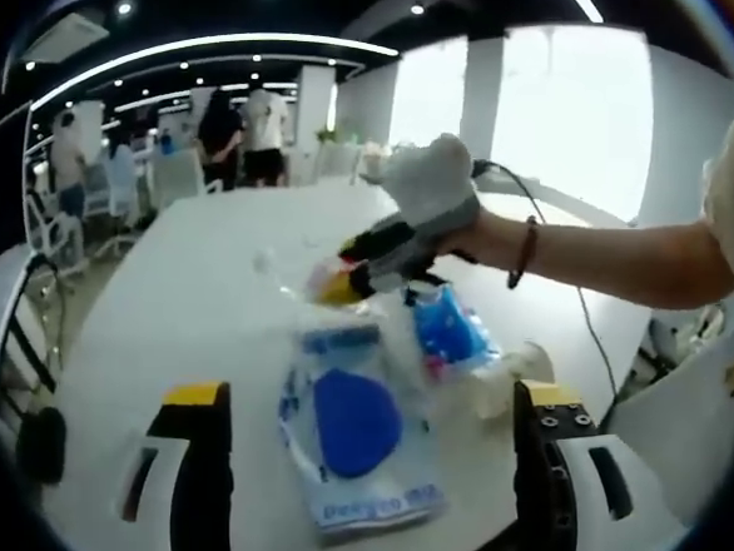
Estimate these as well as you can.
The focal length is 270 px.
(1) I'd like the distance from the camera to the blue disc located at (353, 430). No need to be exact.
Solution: 202 mm.
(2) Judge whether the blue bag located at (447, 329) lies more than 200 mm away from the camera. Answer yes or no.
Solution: Yes.
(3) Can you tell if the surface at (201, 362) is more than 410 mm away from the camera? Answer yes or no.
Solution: No.
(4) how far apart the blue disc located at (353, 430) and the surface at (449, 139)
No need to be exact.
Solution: 243 mm.
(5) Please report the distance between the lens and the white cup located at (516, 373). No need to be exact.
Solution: 210 mm.
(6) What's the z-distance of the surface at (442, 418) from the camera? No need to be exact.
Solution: 226 mm.
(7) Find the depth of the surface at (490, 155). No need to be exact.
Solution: 2426 mm.
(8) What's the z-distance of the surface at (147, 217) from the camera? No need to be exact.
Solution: 2242 mm.
